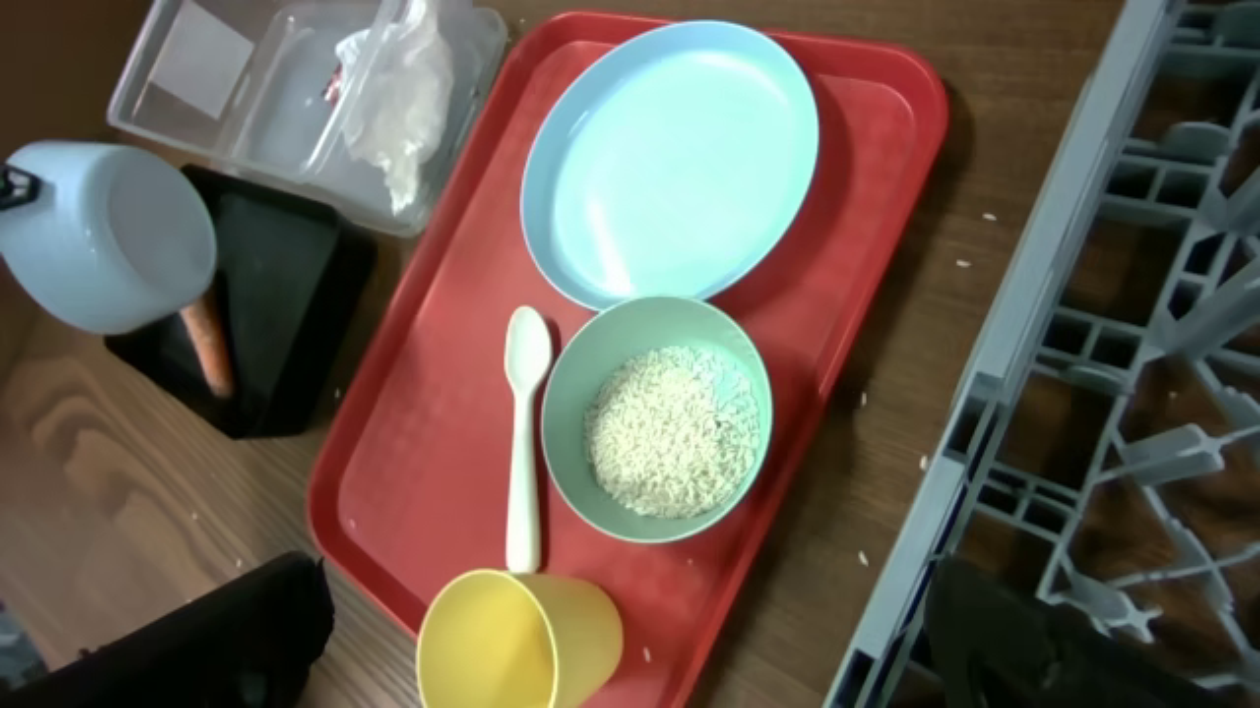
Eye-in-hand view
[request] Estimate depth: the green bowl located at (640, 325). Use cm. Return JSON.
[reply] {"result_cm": 33.4}
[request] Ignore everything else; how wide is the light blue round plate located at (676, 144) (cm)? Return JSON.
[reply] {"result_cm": 18.5}
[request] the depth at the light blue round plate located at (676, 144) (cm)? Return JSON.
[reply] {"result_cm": 38.5}
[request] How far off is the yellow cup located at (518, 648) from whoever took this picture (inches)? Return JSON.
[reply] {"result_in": 12.8}
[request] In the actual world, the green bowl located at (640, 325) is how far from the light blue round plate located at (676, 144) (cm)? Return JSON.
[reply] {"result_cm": 12.5}
